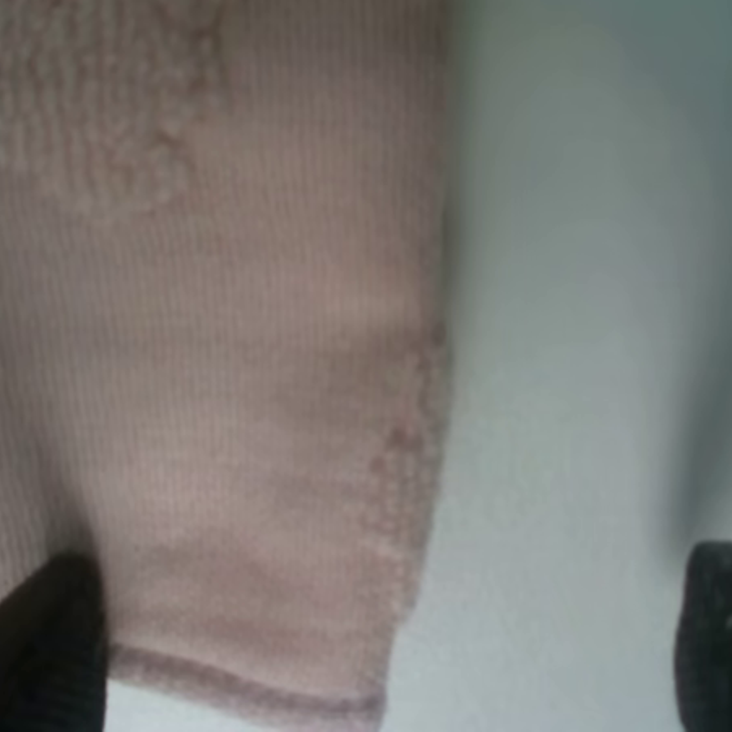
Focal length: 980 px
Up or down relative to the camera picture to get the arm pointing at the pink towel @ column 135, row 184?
Go up to aim at the pink towel.

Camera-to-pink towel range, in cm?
The camera is 10.1 centimeters from the pink towel.

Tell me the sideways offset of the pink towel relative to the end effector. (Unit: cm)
Probably 2.5 centimeters to the left.

